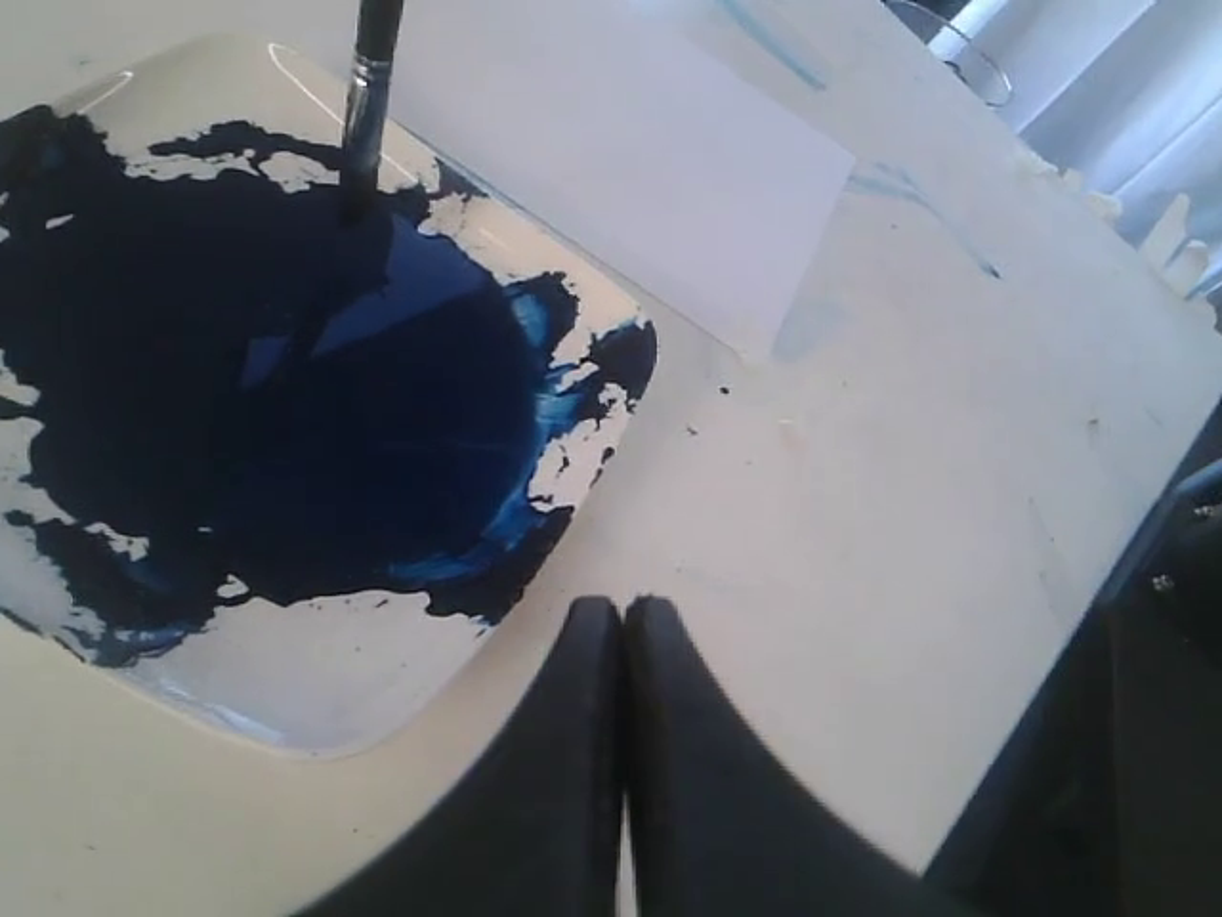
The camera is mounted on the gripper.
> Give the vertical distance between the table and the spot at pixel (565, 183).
about 0.000 m
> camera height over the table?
about 0.287 m
